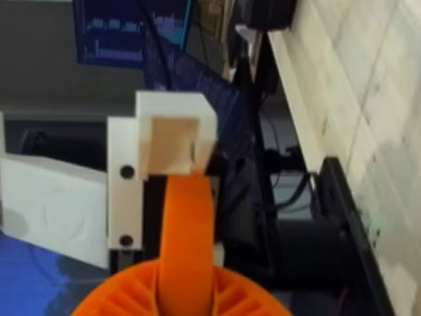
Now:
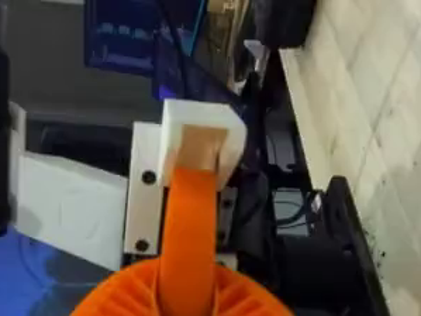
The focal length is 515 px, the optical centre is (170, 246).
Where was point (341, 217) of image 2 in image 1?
[335, 198]
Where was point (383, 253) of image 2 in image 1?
[378, 231]
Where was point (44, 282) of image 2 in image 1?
[56, 281]
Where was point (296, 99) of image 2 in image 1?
[286, 81]
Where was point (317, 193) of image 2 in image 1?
[311, 176]
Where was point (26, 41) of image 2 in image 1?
[18, 41]
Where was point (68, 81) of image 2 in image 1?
[64, 78]
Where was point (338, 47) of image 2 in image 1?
[323, 25]
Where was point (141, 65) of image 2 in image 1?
[133, 59]
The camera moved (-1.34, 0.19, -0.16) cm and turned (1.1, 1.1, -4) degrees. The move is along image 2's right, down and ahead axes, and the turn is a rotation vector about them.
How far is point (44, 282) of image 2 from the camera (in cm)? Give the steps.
Same point in image 1: (56, 281)
Lens distortion: small
Without the rotation = (56, 281) rotated by (-1.1, -1.1, 4) degrees = (43, 283)
Parallax in x = 43 - 44 = -1 px, too small to triangulate
Estimated depth ~ 312.8 cm
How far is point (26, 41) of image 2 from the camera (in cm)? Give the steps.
Same point in image 1: (18, 41)
Lens distortion: small
Without the rotation = (18, 41) rotated by (-1.1, -1.1, 4) degrees = (23, 41)
Parallax in x = 23 - 26 = -3 px, too small to triangulate
Estimated depth ~ 385.4 cm
